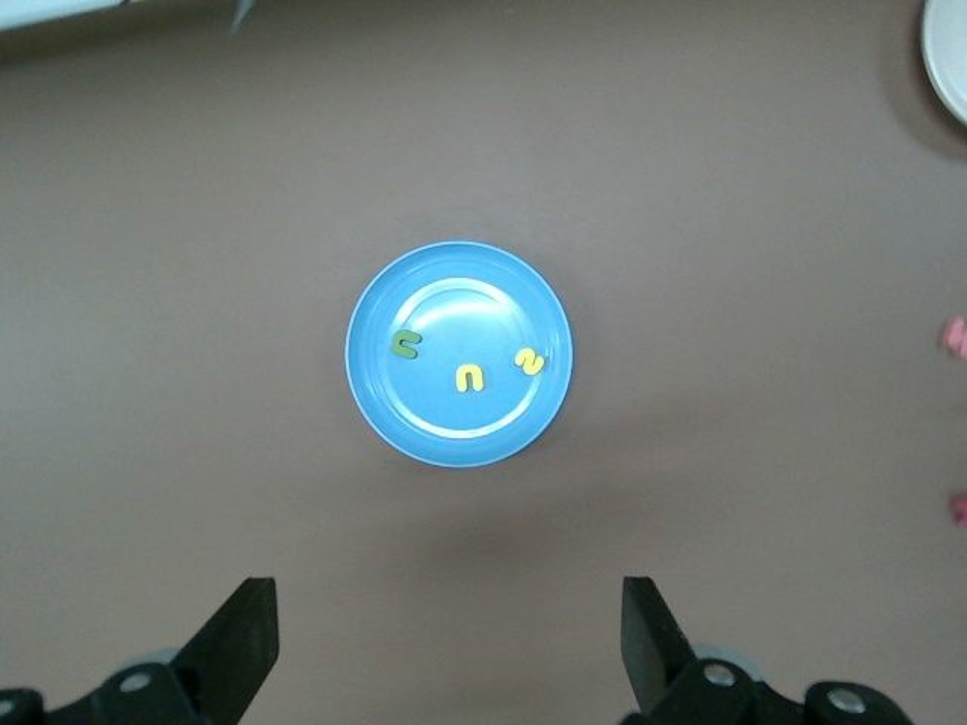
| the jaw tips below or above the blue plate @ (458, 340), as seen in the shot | below |
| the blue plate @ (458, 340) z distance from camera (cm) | 52.9 |
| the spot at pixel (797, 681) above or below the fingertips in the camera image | below |
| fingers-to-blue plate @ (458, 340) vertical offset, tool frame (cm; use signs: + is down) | -5.6 |
